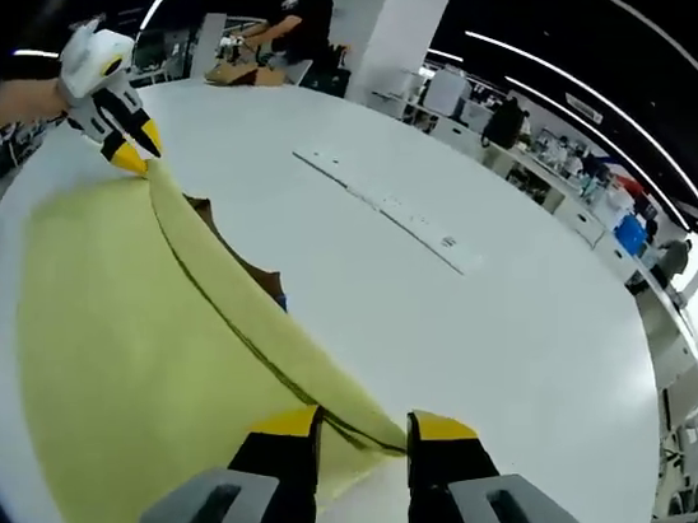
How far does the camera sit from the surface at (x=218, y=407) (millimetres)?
101 mm
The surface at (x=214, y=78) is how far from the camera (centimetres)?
90.1 cm
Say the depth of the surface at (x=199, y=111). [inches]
19.6 in
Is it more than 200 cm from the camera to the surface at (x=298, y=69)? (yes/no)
No
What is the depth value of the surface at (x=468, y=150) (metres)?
1.859 m
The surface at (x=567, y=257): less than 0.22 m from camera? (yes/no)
No
